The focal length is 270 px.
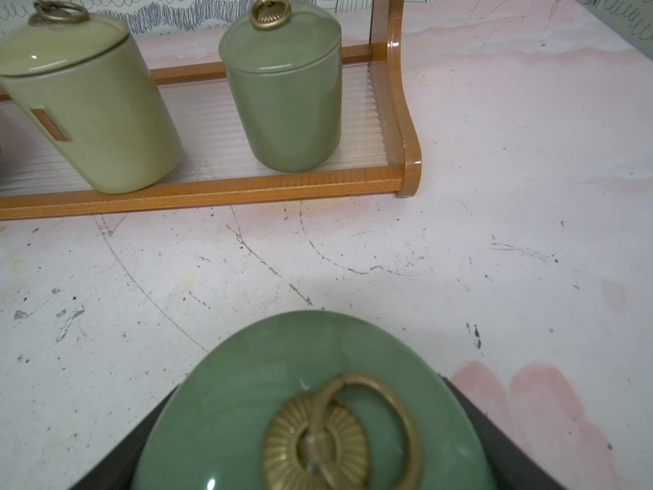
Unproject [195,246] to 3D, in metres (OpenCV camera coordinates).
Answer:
(-0.100, 0.001, 0.202)

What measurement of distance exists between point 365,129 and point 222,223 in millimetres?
153

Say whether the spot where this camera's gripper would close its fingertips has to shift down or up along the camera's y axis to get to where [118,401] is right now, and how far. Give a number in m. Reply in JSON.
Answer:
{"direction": "down", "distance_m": 0.035}

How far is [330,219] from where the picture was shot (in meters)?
0.209

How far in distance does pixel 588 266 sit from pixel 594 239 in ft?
0.077

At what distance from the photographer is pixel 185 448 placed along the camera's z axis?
60mm

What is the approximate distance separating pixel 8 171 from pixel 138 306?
0.747ft

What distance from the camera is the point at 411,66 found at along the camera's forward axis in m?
0.310

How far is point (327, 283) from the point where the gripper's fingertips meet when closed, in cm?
9.2

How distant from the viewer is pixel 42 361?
0.536ft

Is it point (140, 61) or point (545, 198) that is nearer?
point (140, 61)

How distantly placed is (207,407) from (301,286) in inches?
4.72

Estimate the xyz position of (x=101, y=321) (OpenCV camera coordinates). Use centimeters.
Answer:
(-15.2, 4.8, 17.5)

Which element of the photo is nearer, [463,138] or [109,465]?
[109,465]

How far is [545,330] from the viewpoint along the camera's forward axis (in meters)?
0.166

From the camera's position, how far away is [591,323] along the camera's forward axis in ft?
0.549

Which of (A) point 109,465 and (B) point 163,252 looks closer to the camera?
(A) point 109,465

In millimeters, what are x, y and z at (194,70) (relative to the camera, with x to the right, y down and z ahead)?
(-146, -178, 288)

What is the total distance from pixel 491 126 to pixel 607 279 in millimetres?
142

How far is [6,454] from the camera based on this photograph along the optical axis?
0.460 feet

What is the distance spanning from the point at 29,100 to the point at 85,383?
0.157 m

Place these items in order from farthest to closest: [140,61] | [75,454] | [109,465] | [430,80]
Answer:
1. [430,80]
2. [140,61]
3. [75,454]
4. [109,465]

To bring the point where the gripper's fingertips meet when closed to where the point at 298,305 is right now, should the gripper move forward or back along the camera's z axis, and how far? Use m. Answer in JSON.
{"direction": "forward", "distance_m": 0.081}

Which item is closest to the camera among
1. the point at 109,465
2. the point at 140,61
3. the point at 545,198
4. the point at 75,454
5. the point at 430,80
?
the point at 109,465

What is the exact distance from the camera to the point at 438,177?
226 millimetres

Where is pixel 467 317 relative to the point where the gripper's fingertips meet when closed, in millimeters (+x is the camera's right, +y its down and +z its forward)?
(89, -8, 75)

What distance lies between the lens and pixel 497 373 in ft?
0.511
